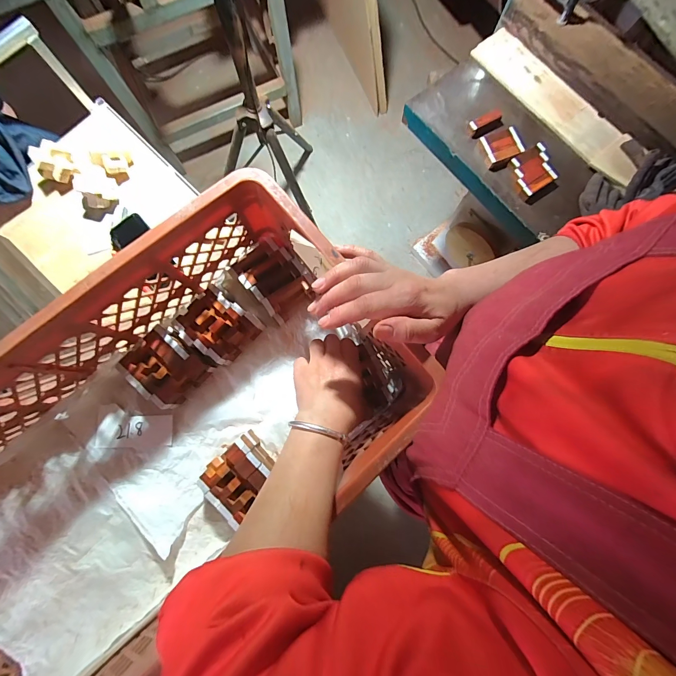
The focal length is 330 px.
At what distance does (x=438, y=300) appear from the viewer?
32.5 cm

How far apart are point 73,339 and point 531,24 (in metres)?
1.100

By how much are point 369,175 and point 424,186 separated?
0.272 m

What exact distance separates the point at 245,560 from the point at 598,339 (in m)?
0.274

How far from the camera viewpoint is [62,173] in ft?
2.310

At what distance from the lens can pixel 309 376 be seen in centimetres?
41.2

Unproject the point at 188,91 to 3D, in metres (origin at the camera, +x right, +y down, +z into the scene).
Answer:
(-0.778, -1.284, 1.715)

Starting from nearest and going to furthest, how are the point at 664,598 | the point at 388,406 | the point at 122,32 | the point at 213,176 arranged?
the point at 664,598
the point at 388,406
the point at 122,32
the point at 213,176

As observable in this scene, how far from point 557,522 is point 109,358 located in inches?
19.85

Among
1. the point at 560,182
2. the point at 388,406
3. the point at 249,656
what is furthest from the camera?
the point at 560,182

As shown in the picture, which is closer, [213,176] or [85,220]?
[85,220]

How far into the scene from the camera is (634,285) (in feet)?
0.726

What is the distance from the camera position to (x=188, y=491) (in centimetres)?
45.4

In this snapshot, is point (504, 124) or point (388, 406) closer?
point (388, 406)

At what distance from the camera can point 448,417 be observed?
0.845ft

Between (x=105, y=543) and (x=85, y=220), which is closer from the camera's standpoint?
(x=105, y=543)

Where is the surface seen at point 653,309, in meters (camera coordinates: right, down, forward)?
(0.185, -0.017, 0.193)

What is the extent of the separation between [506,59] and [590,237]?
28.70 inches

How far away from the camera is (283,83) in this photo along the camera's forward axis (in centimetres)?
140.0

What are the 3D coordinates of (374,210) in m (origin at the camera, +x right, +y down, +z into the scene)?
(0.174, -0.611, 1.582)

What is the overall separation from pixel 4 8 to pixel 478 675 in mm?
1552

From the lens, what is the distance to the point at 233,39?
2.562 ft

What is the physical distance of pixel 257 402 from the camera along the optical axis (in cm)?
47.3
